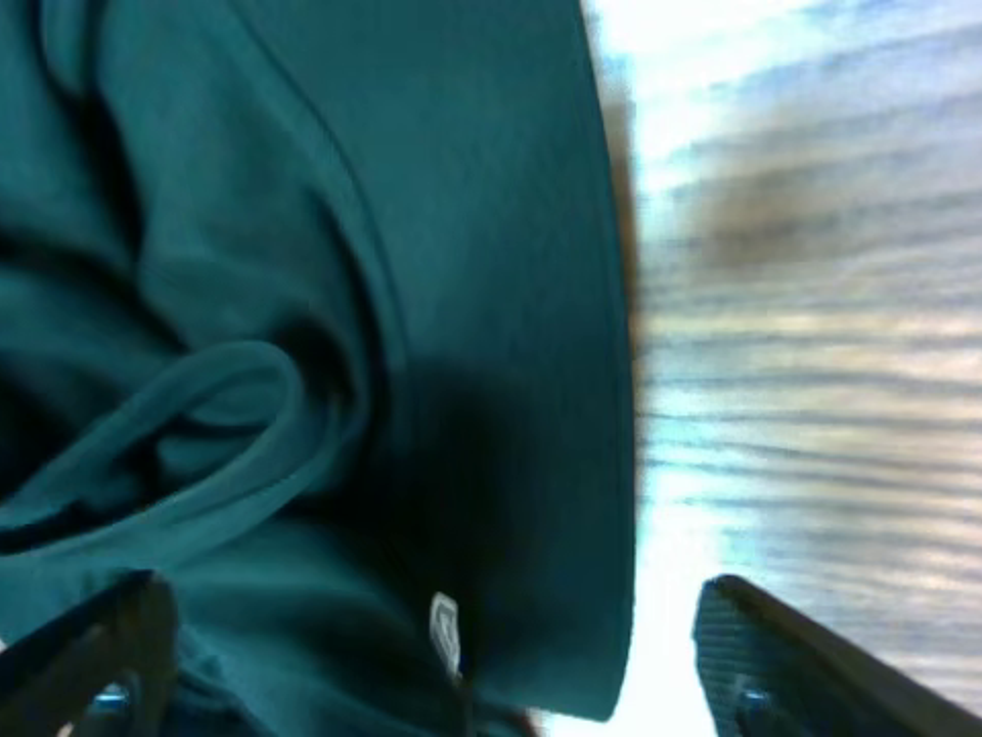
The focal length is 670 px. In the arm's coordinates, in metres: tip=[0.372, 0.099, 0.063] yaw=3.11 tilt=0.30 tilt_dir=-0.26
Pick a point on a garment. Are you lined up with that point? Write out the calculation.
Garment: pixel (246, 369)
Where the gripper would land: (515, 425)
Gap right in the image ≈ -0.048 m
Gap up in the image ≈ 0.020 m
Image right, in the arm's axes = (cos(yaw), sin(yaw)) = (cos(3.11), sin(3.11)) = (-1.000, 0.032)
Image up, in the arm's axes = (-sin(yaw), cos(yaw)) = (-0.032, -1.000)
Move = gap right × image right + gap up × image up = -0.048 × (-1.000, 0.032) + 0.020 × (-0.032, -1.000) = (0.047, -0.022) m
New position = tip + move = (0.372, 0.099) + (0.047, -0.022) = (0.419, 0.077) m
Distance to move = √(0.047² + (-0.022)²) = 0.052 m
Lined up (within 0.02 m)? 0.052 ≥ 0.02, so no
